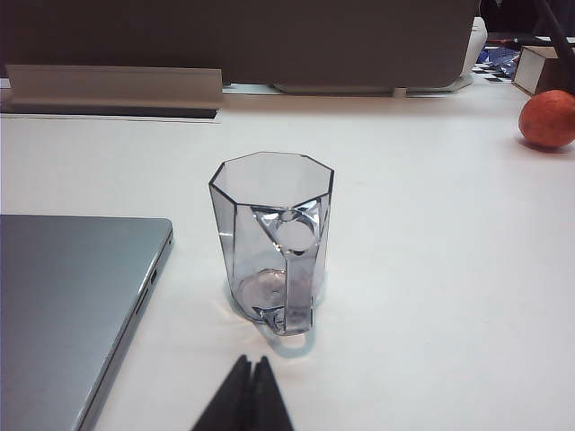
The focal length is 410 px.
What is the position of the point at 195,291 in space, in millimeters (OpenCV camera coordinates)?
(-76, 60, 318)

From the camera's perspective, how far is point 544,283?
0.333 metres

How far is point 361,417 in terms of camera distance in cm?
23.5

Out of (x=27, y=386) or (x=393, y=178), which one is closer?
(x=27, y=386)

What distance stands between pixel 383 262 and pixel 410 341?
8.4 cm

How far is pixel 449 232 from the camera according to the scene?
1.284 feet

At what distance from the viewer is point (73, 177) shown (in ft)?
1.554

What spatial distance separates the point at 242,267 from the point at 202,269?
8.9 centimetres

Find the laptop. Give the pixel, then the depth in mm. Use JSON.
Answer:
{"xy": [67, 297], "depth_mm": 283}

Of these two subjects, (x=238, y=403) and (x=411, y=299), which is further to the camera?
(x=411, y=299)

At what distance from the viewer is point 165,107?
690 millimetres

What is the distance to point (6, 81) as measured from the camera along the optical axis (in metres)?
0.769

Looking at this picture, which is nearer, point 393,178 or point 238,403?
point 238,403

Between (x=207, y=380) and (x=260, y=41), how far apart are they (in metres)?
0.581

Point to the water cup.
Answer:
[271, 237]

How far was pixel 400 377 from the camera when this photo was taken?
258 millimetres

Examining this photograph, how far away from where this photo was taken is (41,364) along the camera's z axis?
238 millimetres

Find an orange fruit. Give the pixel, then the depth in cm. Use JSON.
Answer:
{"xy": [548, 119], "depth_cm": 53.4}

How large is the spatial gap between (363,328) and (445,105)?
0.552 m

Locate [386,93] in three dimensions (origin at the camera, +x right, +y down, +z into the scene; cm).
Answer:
(17.4, -22.3, 75.8)
